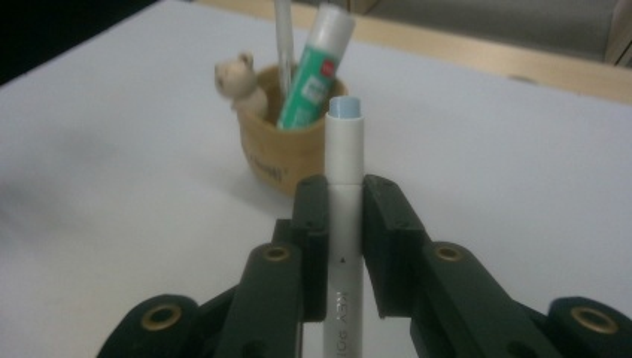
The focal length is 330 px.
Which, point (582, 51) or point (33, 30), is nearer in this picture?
point (33, 30)

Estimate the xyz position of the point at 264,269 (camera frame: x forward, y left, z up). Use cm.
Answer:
(6.2, 1.0, -1.7)

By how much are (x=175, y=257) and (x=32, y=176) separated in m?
0.18

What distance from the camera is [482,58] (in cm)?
38.8

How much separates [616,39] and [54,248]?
199.1 centimetres

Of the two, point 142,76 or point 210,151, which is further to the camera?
point 142,76

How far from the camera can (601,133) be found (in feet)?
0.89

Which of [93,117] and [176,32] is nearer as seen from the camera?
[93,117]

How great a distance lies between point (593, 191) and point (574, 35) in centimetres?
186.3

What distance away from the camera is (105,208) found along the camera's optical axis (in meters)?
0.27

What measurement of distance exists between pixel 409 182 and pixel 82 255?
257mm

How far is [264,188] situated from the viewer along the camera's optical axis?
0.880 feet

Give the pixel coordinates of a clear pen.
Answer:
[283, 38]

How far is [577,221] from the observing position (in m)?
0.22

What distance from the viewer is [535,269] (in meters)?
0.20

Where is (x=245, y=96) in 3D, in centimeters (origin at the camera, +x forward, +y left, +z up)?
(20.6, 4.4, 5.3)

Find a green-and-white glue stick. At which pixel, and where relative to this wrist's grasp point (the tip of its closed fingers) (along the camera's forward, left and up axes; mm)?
[312, 67], offset (91, 11, 76)

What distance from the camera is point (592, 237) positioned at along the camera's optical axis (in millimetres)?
215

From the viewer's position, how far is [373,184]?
3.47 inches
